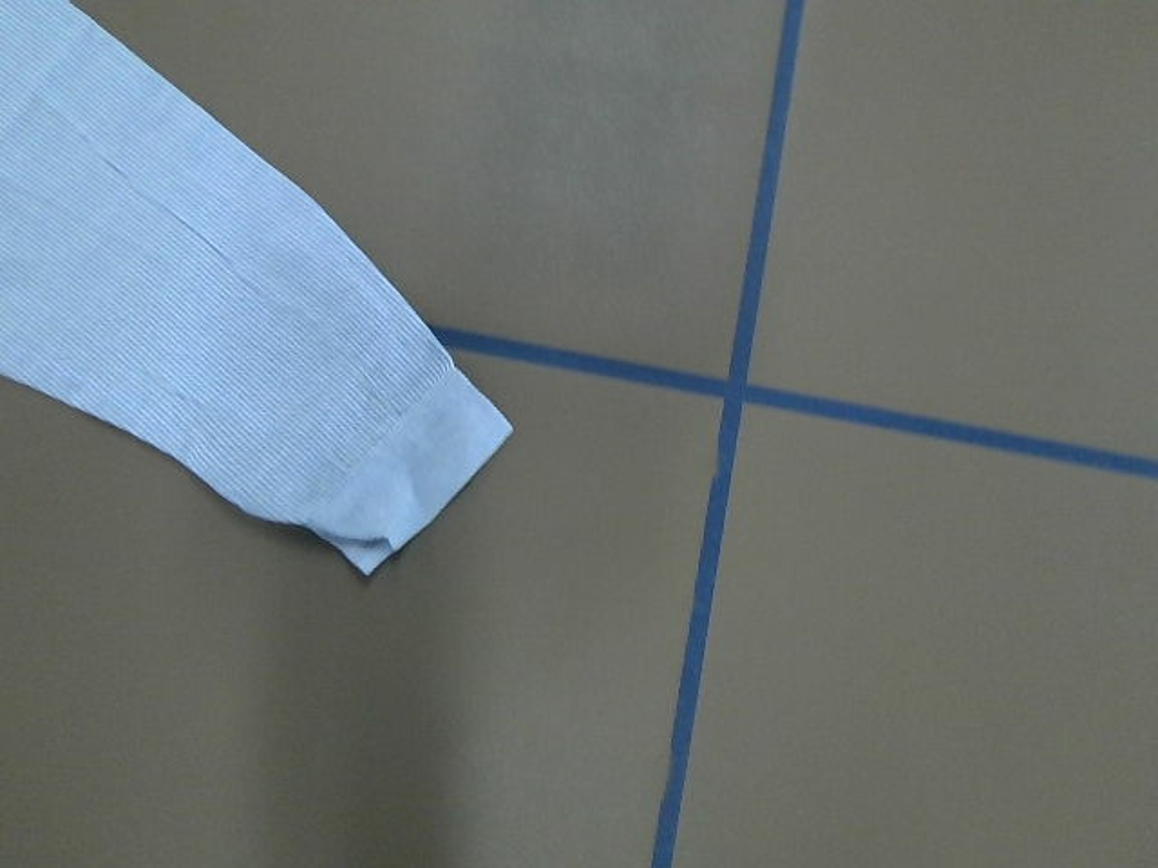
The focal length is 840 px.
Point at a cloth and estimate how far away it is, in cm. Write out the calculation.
Location: (187, 299)
Opposite edges: (95, 414), (285, 179)
Apparent size = √((285 - 95)² + (414 - 179)²) = 302 px
True size ≈ 15.0 cm
Depth = focal length · true size / apparent size = 840 · 15.0 / 302 = 41.7 cm
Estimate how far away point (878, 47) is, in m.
0.455
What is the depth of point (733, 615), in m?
0.423
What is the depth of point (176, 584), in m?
0.408
